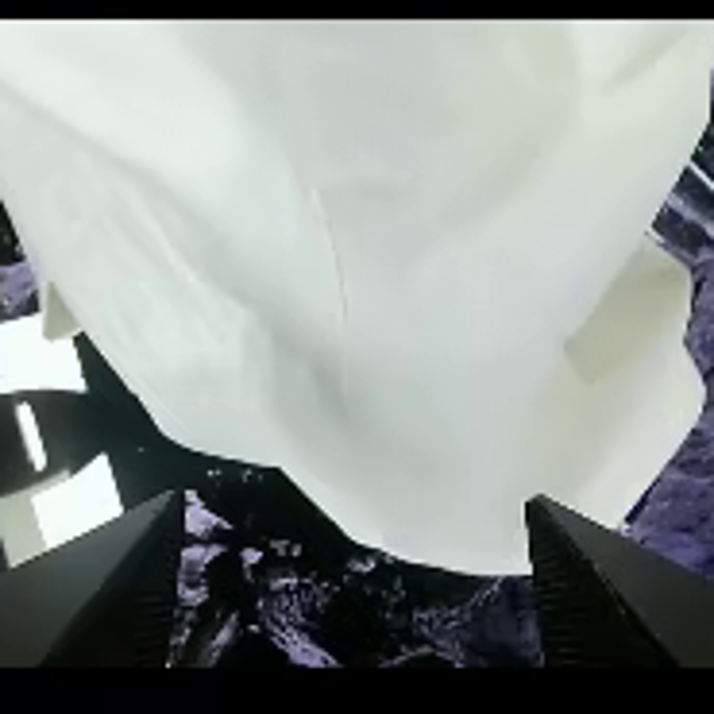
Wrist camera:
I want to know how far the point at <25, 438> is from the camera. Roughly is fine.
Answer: 39 centimetres
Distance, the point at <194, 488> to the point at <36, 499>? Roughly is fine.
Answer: 7 centimetres
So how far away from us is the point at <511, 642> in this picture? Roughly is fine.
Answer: 44 centimetres
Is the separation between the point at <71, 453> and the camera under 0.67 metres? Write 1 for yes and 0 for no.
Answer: 1
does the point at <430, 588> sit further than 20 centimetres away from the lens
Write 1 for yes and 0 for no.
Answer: 1
